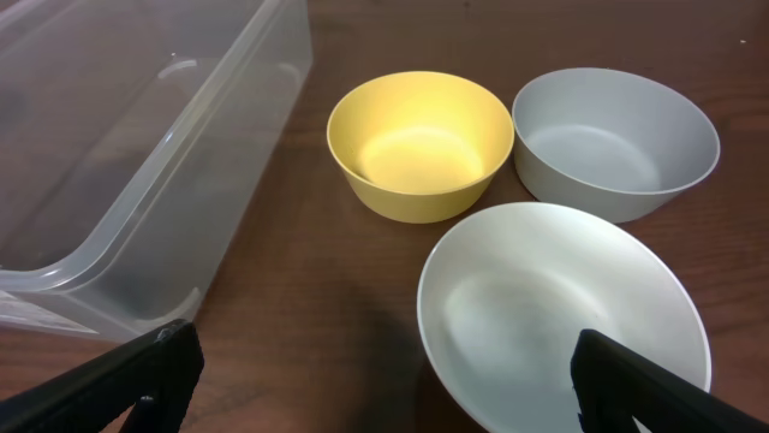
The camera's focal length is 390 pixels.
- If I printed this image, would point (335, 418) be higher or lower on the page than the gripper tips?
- Lower.
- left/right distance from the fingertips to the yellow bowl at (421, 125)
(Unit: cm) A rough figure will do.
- Right by 3 centimeters.
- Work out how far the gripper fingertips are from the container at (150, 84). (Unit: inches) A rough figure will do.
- 16 inches.
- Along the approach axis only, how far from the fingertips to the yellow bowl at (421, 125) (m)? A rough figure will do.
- 0.23 meters.
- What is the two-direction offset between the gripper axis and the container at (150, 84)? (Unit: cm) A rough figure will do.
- Left by 23 centimeters; up by 3 centimeters.
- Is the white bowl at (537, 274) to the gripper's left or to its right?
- Right.
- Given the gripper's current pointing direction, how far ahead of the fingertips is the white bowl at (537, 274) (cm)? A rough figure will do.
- 12 centimeters.
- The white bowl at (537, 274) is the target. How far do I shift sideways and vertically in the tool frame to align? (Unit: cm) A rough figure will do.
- Right by 9 centimeters; down by 5 centimeters.
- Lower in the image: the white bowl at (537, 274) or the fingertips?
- The fingertips.
